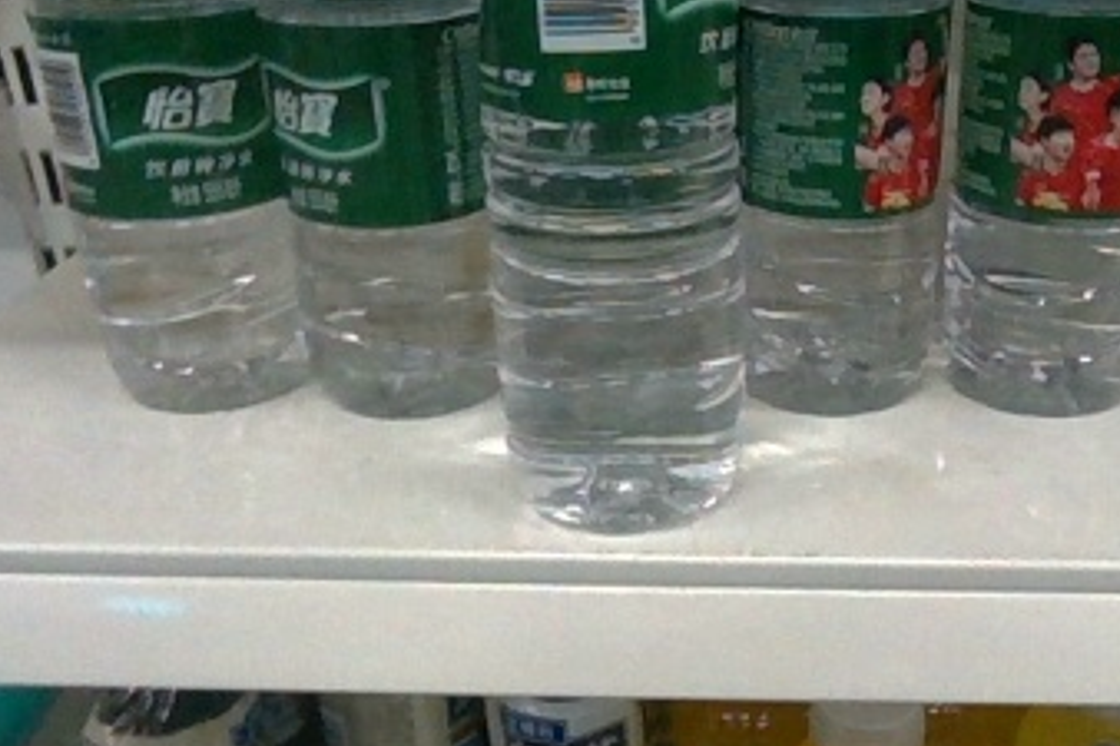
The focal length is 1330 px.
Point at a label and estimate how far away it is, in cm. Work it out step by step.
Location: (150, 97)
Edges: (50, 124), (268, 102)
Apparent size = sqrt((268 - 50)**2 + (124 - 102)**2) = 219 px
True size ~ 5.9 cm
Depth = focal length * true size / apparent size = 1330 * 5.9 / 219 = 35.8 cm
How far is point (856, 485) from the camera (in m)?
0.37
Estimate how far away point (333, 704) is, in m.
0.52
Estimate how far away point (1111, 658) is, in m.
0.33
